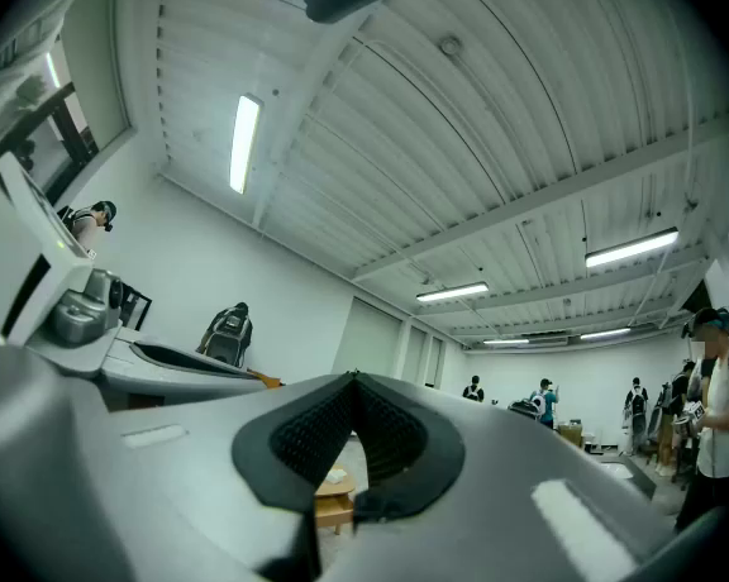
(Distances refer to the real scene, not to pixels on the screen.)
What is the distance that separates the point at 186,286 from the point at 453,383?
648.5 cm

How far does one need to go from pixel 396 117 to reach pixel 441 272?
220.7 centimetres

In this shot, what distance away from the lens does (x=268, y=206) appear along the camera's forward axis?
241.0cm

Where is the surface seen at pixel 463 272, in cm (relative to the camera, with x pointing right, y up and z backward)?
(148.2, 26.4, -268.8)

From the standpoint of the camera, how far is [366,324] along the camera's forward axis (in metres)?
3.95

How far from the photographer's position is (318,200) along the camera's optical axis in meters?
2.13

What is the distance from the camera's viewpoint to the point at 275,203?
90.97 inches

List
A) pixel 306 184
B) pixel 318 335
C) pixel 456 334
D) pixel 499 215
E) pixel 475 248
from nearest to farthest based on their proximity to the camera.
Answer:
pixel 499 215 → pixel 306 184 → pixel 475 248 → pixel 318 335 → pixel 456 334

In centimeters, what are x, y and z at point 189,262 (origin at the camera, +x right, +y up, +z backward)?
(-249.8, 38.3, -212.8)

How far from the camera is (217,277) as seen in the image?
2359 mm

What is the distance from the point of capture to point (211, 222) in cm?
237.3

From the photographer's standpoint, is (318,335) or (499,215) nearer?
(499,215)

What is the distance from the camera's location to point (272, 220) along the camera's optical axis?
269.2 centimetres

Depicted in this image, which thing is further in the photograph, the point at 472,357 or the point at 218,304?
the point at 472,357

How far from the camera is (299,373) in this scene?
2817mm

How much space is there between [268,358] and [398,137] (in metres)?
3.11

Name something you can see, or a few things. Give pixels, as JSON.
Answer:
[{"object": "table", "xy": [336, 487]}]

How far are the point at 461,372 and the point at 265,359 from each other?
5.45 meters
